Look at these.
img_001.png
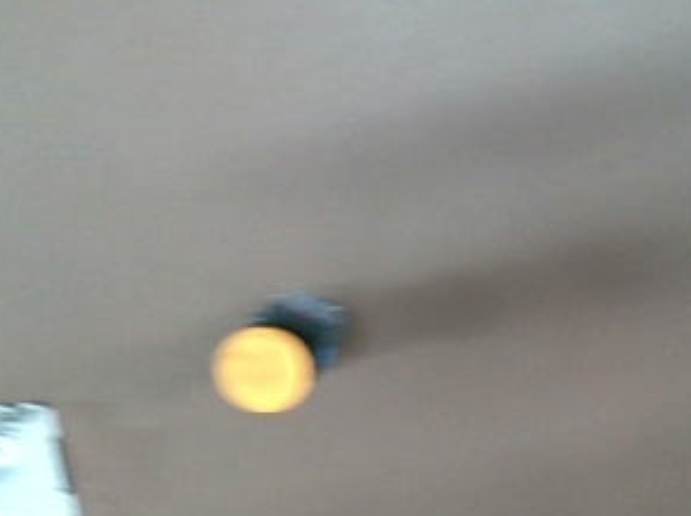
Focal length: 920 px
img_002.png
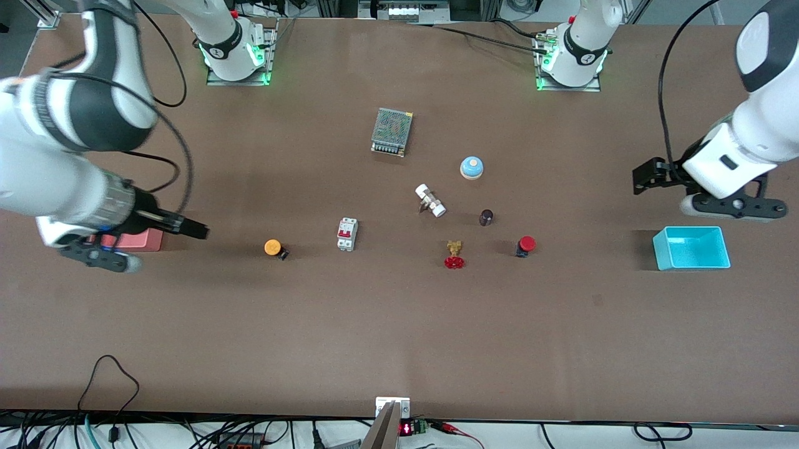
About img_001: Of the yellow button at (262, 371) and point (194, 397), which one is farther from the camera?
Point (194, 397).
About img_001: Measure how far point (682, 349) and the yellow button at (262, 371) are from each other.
8.3 in.
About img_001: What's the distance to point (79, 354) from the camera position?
20.0 in.
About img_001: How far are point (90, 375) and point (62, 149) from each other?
4.9 in.
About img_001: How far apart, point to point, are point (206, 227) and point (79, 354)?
4.1 in.
